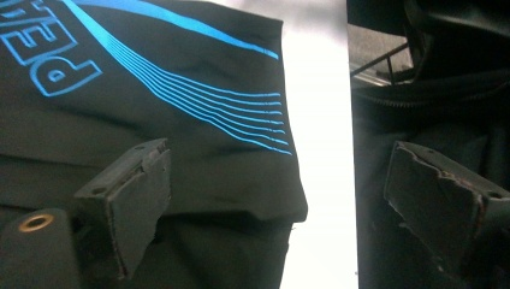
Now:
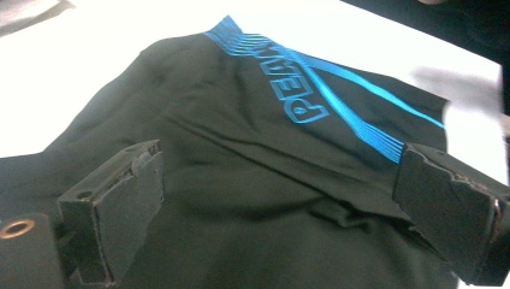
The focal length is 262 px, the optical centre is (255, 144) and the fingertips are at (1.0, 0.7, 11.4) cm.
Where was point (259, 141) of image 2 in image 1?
out of view
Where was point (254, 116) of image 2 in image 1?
out of view
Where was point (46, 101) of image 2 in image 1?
out of view
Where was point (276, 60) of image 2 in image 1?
[15, 2]
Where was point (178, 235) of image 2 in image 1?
out of view
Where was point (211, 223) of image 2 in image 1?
out of view
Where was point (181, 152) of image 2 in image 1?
out of view
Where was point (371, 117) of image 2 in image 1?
[178, 63]
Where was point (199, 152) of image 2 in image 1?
out of view
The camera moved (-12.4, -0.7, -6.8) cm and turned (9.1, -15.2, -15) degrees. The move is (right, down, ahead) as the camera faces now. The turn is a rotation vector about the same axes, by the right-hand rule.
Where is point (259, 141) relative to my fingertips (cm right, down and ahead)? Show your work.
Match in image 1: out of view, so can't triangulate
Depth ≈ 25.1 cm
Right of the camera = (x - centre x) * depth / focal length = (259 - 255) * 25.1 / 262 = 0.4 cm
Down from the camera = (y - centre y) * depth / focal length = (141 - 144) * 25.1 / 262 = -0.3 cm
Offset = (right, down, depth) - fingertips = (0.4, -0.3, 25.1) - (1.0, 0.7, 11.4) = (-0.6, -1.0, 13.7) cm
Is that point where the fingertips would close? no
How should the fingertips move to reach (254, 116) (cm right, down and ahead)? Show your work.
Match in image 1: out of view, so can't triangulate
Depth ≈ 27.1 cm
Right of the camera = (x - centre x) * depth / focal length = (254 - 255) * 27.1 / 262 = -0.1 cm
Down from the camera = (y - centre y) * depth / focal length = (116 - 144) * 27.1 / 262 = -2.9 cm
Offset = (right, down, depth) - fingertips = (-0.1, -2.9, 27.1) - (1.0, 0.7, 11.4) = (-1.1, -3.6, 15.7) cm
Is that point where the fingertips would close? no
